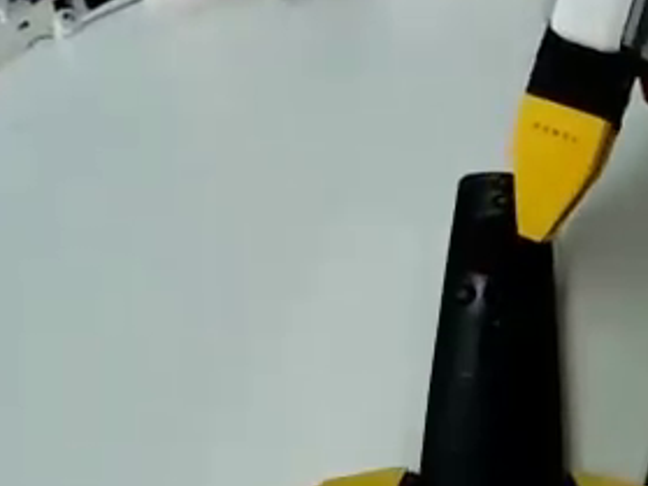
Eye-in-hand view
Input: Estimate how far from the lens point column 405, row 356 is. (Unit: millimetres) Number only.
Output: 157
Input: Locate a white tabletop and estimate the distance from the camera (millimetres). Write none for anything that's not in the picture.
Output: column 145, row 329, 198 millimetres
